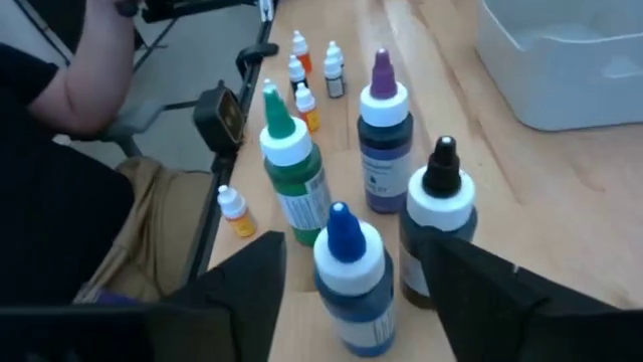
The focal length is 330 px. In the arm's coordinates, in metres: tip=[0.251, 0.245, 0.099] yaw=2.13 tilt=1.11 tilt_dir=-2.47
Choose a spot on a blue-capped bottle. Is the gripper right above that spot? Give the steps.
Blue-capped bottle: pixel (354, 261)
Where the gripper would land: (354, 238)
Gap right in the image ≈ -0.002 m
Gap up in the image ≈ -0.002 m
Image right, in the arm's axes = (cos(yaw), sin(yaw)) = (cos(2.13), sin(2.13)) = (-0.531, 0.848)
Image up, in the arm's axes = (-sin(yaw), cos(yaw)) = (-0.848, -0.531)
Move = gap right × image right + gap up × image up = -0.002 × (-0.531, 0.848) + (-0.002) × (-0.848, -0.531) = (0.003, -0.001) m
Target = tip + move = (0.251, 0.245) + (0.003, -0.001) = (0.254, 0.244) m
Length of the move = √(0.003² + (-0.001)²) = 0.003 m
Lined up (within 0.02 m)? 0.003 < 0.02, so yes
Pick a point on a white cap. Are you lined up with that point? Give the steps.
White cap: pixel (231, 200)
Where the gripper would land: (354, 238)
Gap right in the image ≈ -0.092 m
Gap up in the image ≈ 0.086 m
Image right, in the arm's axes = (cos(yaw), sin(yaw)) = (cos(2.13), sin(2.13)) = (-0.531, 0.848)
Image up, in the arm's axes = (-sin(yaw), cos(yaw)) = (-0.848, -0.531)
Move = gap right × image right + gap up × image up = -0.092 × (-0.531, 0.848) + 0.086 × (-0.848, -0.531) = (-0.024, -0.124) m
Target = tip + move = (0.251, 0.245) + (-0.024, -0.124) = (0.227, 0.121) m
Length of the move = √((-0.024)² + (-0.124)²) = 0.126 m
Lined up (within 0.02 m)? 0.126 ≥ 0.02, so no
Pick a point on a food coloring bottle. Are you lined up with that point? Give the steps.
Food coloring bottle: pixel (438, 214)
Where the gripper would land: (354, 238)
Gap right in the image ≈ 0.032 m
Gap up in the image ≈ 0.020 m
Image right, in the arm's axes = (cos(yaw), sin(yaw)) = (cos(2.13), sin(2.13)) = (-0.531, 0.848)
Image up, in the arm's axes = (-sin(yaw), cos(yaw)) = (-0.848, -0.531)
Move = gap right × image right + gap up × image up = 0.032 × (-0.531, 0.848) + 0.020 × (-0.848, -0.531) = (-0.034, 0.017) m
Target = tip + move = (0.251, 0.245) + (-0.034, 0.017) = (0.217, 0.262) m
Length of the move = √((-0.034)² + 0.017²) = 0.038 m
Lined up (within 0.02 m)? 0.038 ≥ 0.02, so no
